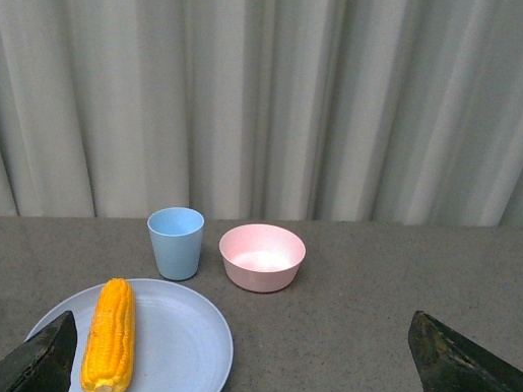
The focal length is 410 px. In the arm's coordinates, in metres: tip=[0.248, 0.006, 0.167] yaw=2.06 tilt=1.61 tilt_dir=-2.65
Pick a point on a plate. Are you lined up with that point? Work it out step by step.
Plate: at (184, 339)
Going straight down, the gripper lands: below the image
Offset right in the image ≈ -0.037 m
Offset up in the image ≈ 0.276 m
Image right, in the arm's axes = (cos(yaw), sin(yaw)) = (cos(2.06), sin(2.06)) = (-0.470, 0.883)
Image up, in the arm's axes = (-sin(yaw), cos(yaw)) = (-0.883, -0.470)
Move = offset right × image right + offset up × image up = -0.037 × (-0.470, 0.883) + 0.276 × (-0.883, -0.470) = (-0.226, -0.162) m
Goal = tip + move = (0.248, 0.006) + (-0.226, -0.162) = (0.022, -0.156) m
Length of the move = √((-0.226)² + (-0.162)²) = 0.278 m
Lined up (within 0.02 m)? 0.278 ≥ 0.02, so no
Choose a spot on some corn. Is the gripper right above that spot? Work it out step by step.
Corn: at (107, 365)
Going straight down, the gripper lands: below the image
Offset right in the image ≈ -0.104 m
Offset up in the image ≈ 0.198 m
Image right, in the arm's axes = (cos(yaw), sin(yaw)) = (cos(2.06), sin(2.06)) = (-0.470, 0.883)
Image up, in the arm's axes = (-sin(yaw), cos(yaw)) = (-0.883, -0.470)
Move = offset right × image right + offset up × image up = -0.104 × (-0.470, 0.883) + 0.198 × (-0.883, -0.470) = (-0.126, -0.185) m
Goal = tip + move = (0.248, 0.006) + (-0.126, -0.185) = (0.122, -0.179) m
Length of the move = √((-0.126)² + (-0.185)²) = 0.224 m
Lined up (within 0.02 m)? 0.224 ≥ 0.02, so no
